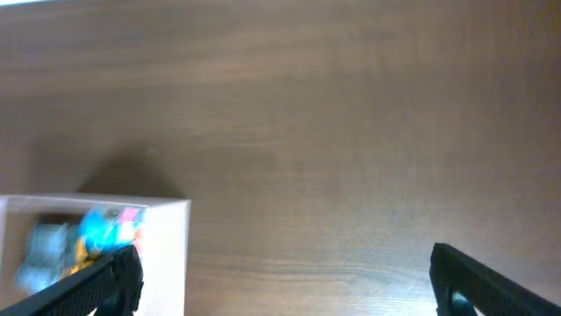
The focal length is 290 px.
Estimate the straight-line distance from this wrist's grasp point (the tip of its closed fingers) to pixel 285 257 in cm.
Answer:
29.5

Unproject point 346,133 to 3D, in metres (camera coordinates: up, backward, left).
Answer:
(0.031, -0.378, -0.091)

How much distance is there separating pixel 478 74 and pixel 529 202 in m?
0.171

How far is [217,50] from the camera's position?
0.412 metres

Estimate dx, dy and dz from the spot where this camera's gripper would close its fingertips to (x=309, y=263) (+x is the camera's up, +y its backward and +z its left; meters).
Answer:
(-0.104, -0.274, -0.042)

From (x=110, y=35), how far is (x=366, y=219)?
1.524 ft

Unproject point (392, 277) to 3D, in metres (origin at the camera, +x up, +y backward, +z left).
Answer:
(-0.151, -0.355, -0.143)

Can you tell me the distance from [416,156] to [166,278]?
1.138 feet

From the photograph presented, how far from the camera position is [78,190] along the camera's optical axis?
0.419 m

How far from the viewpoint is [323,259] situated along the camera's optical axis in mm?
367

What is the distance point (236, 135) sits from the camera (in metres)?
0.396

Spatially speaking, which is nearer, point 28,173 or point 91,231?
point 91,231

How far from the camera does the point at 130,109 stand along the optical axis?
42.1 centimetres

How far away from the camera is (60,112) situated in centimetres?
43.5

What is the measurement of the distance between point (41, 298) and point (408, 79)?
0.408 m

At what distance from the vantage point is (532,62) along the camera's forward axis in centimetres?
35.9

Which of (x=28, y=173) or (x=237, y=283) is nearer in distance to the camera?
(x=237, y=283)

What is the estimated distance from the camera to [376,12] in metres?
0.389

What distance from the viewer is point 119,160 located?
0.415 metres

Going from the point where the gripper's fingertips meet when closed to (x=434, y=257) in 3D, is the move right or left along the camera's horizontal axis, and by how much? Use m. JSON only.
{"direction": "right", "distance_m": 0.052}

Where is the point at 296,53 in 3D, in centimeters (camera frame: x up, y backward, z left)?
(14.4, -39.7, -2.6)

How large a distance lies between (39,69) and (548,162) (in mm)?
731

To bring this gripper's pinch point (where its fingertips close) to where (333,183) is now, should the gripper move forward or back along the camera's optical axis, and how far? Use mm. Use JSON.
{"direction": "forward", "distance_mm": 279}

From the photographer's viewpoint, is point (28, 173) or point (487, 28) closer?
point (487, 28)

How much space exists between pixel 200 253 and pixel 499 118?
1.402 ft
